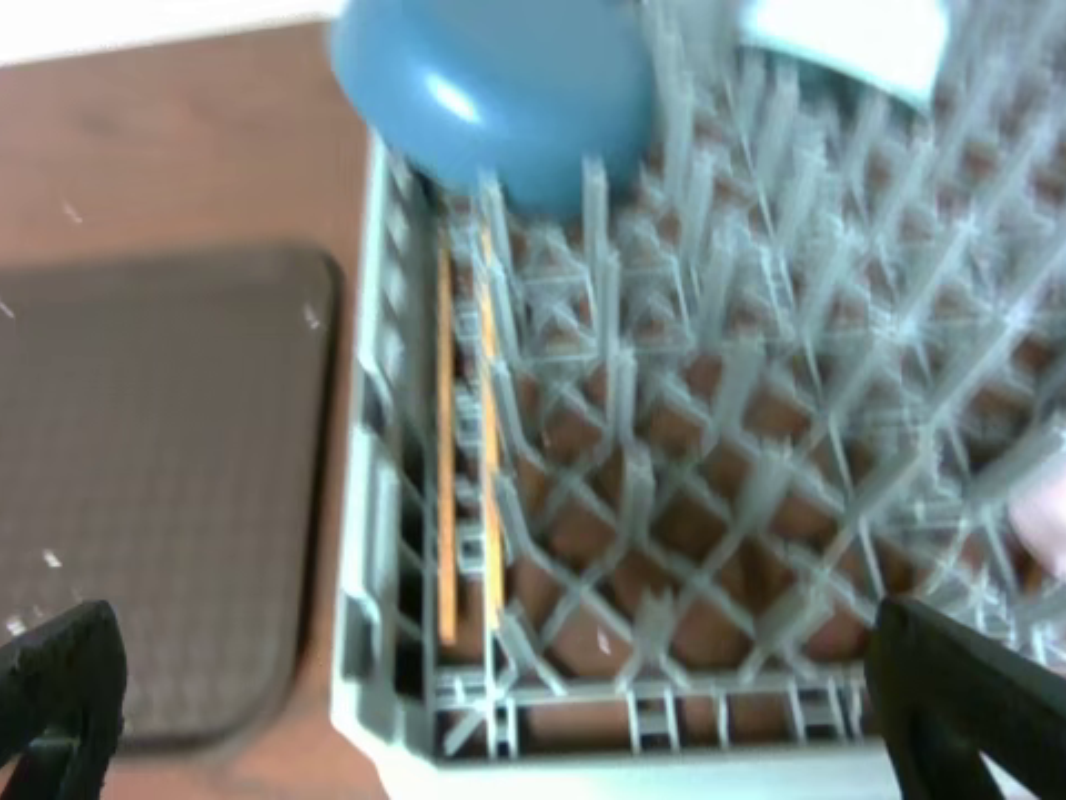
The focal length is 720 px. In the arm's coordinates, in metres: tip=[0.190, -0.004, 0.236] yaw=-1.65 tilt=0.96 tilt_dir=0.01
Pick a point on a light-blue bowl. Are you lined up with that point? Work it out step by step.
Light-blue bowl: pixel (500, 87)
Where the gripper would land, going straight down: (573, 764)
Gap right in the image ≈ -0.021 m
Gap up in the image ≈ 0.297 m
Image right, in the arm's axes = (cos(yaw), sin(yaw)) = (cos(-1.65), sin(-1.65)) = (-0.079, -0.997)
Image up, in the arm's axes = (-sin(yaw), cos(yaw)) = (0.997, -0.079)
Move = gap right × image right + gap up × image up = -0.021 × (-0.079, -0.997) + 0.297 × (0.997, -0.079) = (0.298, -0.003) m
New position = tip + move = (0.190, -0.004) + (0.298, -0.003) = (0.488, -0.007) m
Length of the move = √(0.298² + (-0.003)²) = 0.298 m
Lined up (within 0.02 m)? 0.298 ≥ 0.02, so no
